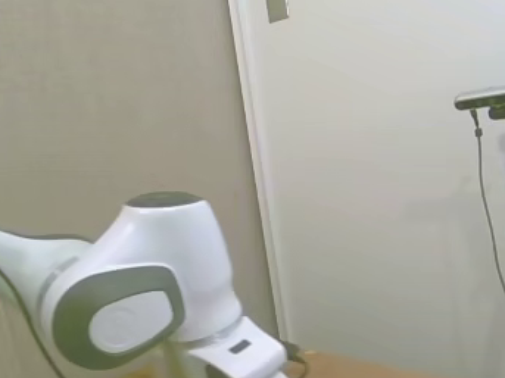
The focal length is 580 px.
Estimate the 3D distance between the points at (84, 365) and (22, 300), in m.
0.11
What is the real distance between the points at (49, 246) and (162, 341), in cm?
15.2
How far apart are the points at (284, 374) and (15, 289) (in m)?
0.26
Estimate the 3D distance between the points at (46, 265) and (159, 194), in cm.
11.9
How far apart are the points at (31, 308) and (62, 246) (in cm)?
6.5
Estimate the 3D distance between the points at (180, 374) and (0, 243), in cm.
20.2
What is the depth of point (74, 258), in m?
0.51
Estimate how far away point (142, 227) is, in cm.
49.4
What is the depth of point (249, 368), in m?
0.53
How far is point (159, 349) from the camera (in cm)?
63.7
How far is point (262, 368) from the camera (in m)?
0.53
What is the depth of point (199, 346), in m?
0.54
